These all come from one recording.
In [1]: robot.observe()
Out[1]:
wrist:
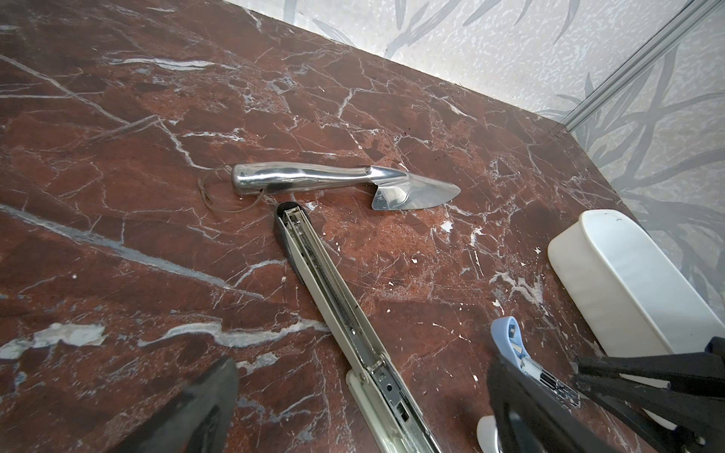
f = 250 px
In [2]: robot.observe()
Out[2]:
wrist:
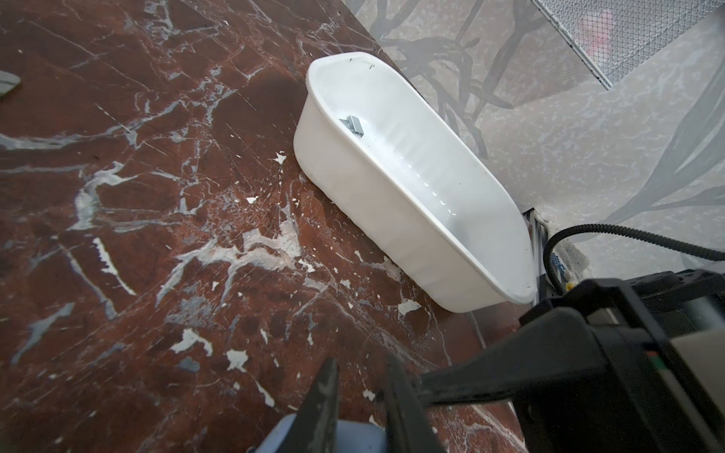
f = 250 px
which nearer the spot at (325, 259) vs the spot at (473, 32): The spot at (325, 259).
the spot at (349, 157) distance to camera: 17.5 centimetres.
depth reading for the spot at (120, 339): 10.9 centimetres.
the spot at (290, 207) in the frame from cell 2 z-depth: 19.4 centimetres.
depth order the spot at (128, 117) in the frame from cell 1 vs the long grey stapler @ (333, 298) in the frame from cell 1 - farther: The spot at (128, 117) in the frame from cell 1.
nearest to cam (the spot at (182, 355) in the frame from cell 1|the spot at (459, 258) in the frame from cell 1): The spot at (182, 355) in the frame from cell 1.
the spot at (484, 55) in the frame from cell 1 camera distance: 57.7 centimetres.
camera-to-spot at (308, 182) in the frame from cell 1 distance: 24.9 centimetres.
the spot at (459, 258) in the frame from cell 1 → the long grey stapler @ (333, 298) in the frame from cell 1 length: 17.6 centimetres.
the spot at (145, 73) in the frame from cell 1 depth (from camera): 27.2 centimetres.
